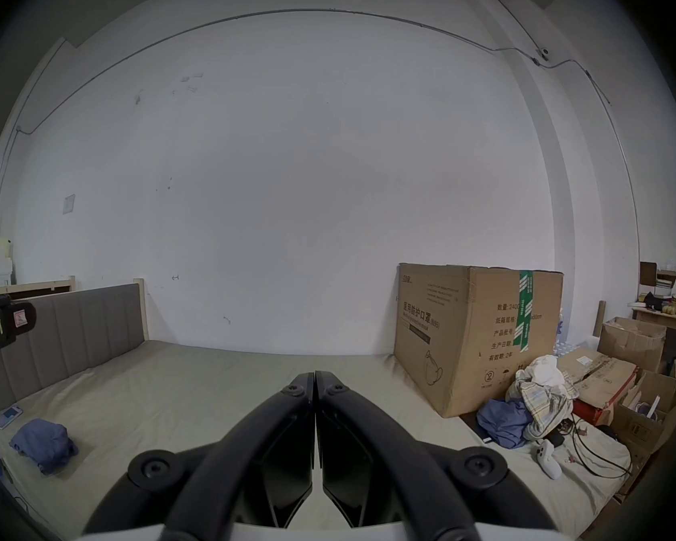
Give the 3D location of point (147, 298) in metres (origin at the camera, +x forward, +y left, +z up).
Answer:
(1.079, 1.175, -0.170)

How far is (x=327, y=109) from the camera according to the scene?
1142 mm

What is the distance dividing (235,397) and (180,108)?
69.72 inches

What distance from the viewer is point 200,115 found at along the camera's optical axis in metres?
1.071

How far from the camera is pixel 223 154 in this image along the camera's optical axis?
1.102 meters

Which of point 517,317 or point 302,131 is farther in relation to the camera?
point 302,131

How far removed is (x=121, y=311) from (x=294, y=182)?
119.8cm

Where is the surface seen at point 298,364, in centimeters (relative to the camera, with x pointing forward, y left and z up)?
(102.9, 18.5, -45.4)

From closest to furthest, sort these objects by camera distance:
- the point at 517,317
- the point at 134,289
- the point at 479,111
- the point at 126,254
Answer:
the point at 517,317 < the point at 134,289 < the point at 126,254 < the point at 479,111

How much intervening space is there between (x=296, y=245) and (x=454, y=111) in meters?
1.415

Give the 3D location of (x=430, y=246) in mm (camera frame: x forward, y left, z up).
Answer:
(1221, -521, 136)

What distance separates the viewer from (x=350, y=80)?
3.752ft

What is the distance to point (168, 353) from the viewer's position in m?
0.933

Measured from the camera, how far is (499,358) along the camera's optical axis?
0.605 m

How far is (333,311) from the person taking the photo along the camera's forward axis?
1.188 meters

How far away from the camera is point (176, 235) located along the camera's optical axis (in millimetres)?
1092

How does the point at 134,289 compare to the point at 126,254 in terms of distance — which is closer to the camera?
the point at 134,289

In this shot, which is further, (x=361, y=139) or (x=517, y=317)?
(x=361, y=139)

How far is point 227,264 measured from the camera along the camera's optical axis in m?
1.129

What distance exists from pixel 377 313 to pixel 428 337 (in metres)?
0.415

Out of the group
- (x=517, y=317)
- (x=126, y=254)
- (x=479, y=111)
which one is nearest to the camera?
(x=517, y=317)

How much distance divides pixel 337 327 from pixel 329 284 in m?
0.233

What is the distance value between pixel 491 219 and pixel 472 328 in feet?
3.315
